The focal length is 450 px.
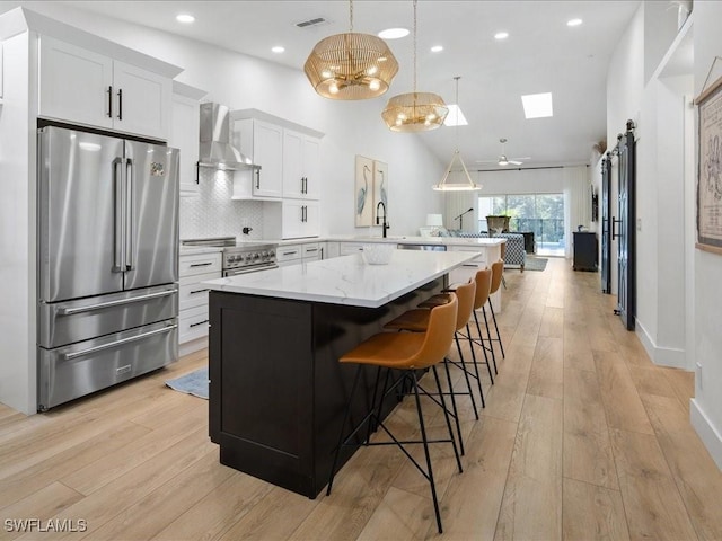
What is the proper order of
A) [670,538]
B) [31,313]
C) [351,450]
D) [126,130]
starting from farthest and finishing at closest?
[126,130], [31,313], [351,450], [670,538]

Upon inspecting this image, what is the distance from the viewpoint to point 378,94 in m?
3.18

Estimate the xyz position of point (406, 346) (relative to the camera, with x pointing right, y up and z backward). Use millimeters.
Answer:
(207, -345, -2033)

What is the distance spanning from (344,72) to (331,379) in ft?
6.42

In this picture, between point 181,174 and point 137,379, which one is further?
point 181,174

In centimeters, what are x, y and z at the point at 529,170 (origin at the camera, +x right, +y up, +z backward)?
(525, 310, -1394)

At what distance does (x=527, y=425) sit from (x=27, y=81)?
353 centimetres

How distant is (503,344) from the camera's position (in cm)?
430

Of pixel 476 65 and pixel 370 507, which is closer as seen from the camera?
pixel 370 507

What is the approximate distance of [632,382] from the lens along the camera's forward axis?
327cm

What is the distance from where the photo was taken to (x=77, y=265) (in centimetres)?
281

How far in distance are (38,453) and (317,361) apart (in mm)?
1598

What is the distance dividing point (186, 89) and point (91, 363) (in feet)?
8.37

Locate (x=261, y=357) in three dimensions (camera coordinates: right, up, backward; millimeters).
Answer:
(-445, -390, -1998)

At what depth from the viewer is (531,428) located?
255cm

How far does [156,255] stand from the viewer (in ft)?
10.9

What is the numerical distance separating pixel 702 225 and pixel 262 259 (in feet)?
12.1

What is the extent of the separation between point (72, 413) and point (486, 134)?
10671mm

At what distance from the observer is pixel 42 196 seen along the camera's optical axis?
2672 mm

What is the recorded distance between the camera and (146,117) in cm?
331

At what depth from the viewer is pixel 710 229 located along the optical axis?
2.29 metres

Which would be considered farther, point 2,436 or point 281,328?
point 2,436

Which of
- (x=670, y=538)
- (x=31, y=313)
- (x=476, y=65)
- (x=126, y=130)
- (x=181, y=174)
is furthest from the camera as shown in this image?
(x=476, y=65)
